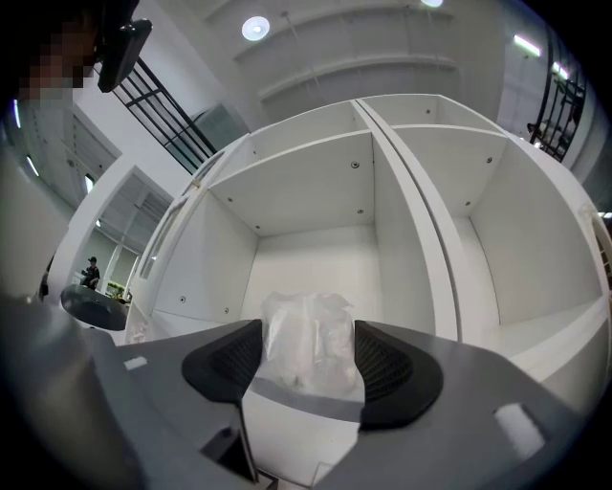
the pack near (309, 368) depth from viewpoint (cm): 8.0
the spot at pixel (348, 271) z-depth (cm): 34.1
farther from viewpoint the spot at pixel (402, 198) vs the spot at pixel (251, 123): spot at pixel (251, 123)
front-most of the spot at pixel (404, 319), the spot at pixel (351, 121): spot at pixel (404, 319)
the spot at pixel (372, 328)/the spot at pixel (295, 220) closer to camera: spot at pixel (372, 328)
point-to-point distance the pack near (309, 368)–the spot at pixel (372, 328) (cm): 5.0
3D distance between the spot at pixel (402, 198) and the spot at pixel (404, 319) (cm): 13.1
